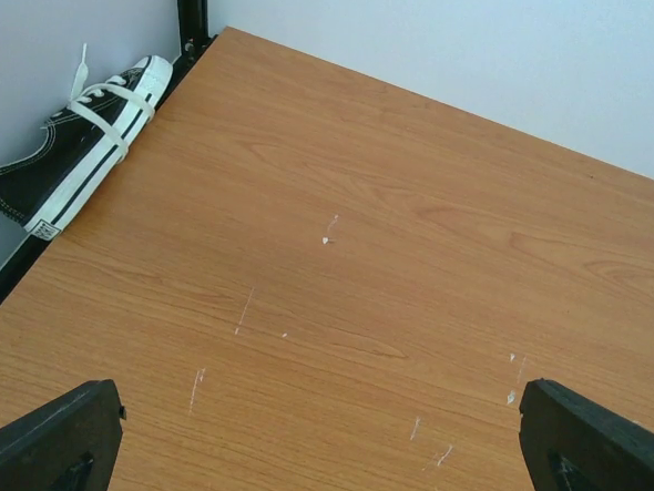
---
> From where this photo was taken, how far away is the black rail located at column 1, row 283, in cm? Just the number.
36.5
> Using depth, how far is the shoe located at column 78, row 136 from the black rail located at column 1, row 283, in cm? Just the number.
14.4
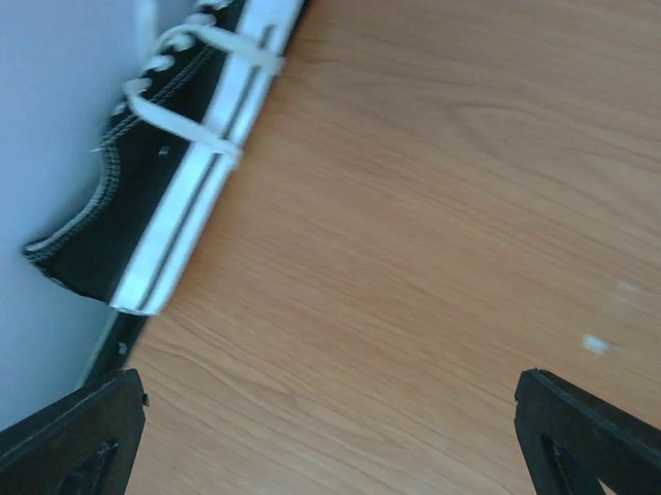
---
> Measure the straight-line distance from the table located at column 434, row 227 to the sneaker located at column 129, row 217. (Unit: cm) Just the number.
16.1
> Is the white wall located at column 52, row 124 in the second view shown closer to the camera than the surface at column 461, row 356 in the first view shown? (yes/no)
yes
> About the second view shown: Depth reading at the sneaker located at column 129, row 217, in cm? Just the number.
20.9
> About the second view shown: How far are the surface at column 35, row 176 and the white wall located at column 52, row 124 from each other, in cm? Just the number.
2.8
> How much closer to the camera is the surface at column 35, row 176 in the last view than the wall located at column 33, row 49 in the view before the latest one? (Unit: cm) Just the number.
15.4
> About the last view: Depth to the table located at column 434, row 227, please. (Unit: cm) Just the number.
21.9
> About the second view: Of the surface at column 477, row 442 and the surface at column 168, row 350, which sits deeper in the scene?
surface at column 168, row 350
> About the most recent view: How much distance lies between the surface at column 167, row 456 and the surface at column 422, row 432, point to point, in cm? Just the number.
14.4
